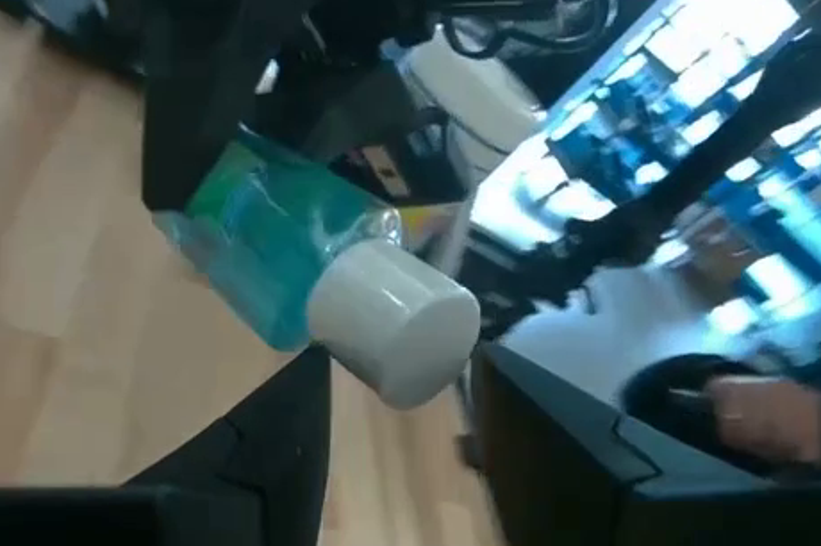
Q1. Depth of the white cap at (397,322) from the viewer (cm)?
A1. 10.1 centimeters

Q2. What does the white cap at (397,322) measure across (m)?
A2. 0.031 meters

